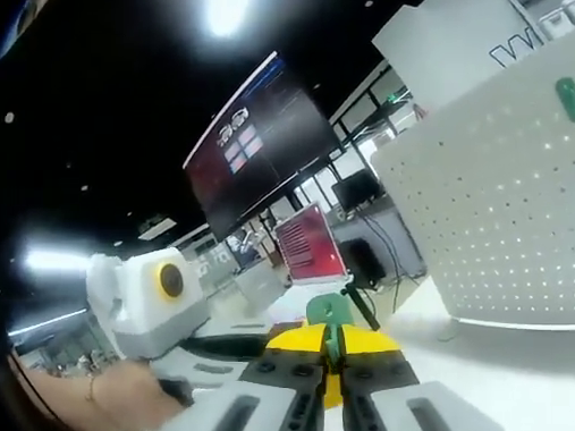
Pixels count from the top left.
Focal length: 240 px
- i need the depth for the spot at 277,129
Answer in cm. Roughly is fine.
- 62 cm
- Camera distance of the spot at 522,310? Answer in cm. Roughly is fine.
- 21 cm
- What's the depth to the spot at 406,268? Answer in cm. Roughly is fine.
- 243 cm
